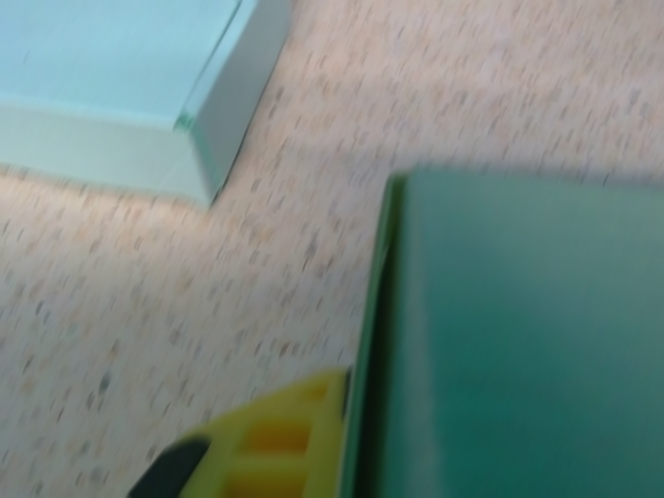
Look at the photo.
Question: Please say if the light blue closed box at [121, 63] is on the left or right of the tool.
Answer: left

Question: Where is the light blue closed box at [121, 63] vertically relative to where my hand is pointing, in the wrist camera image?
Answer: up by 2 inches

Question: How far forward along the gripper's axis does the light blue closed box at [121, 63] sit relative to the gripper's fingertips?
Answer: 4 inches

